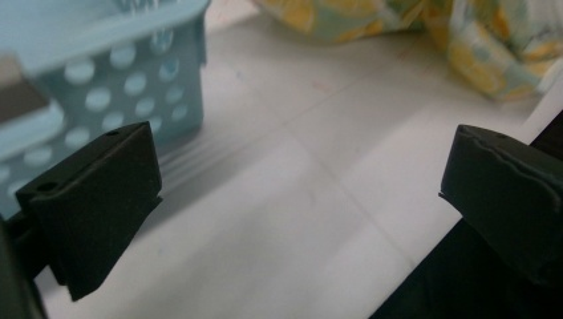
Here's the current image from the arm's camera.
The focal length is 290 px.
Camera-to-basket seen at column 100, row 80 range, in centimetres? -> 10.4 centimetres.
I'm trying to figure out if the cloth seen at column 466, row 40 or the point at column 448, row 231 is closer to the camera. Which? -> The point at column 448, row 231.
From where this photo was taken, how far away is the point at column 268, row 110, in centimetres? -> 18.7 centimetres.
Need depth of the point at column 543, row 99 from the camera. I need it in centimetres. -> 22.4 centimetres.
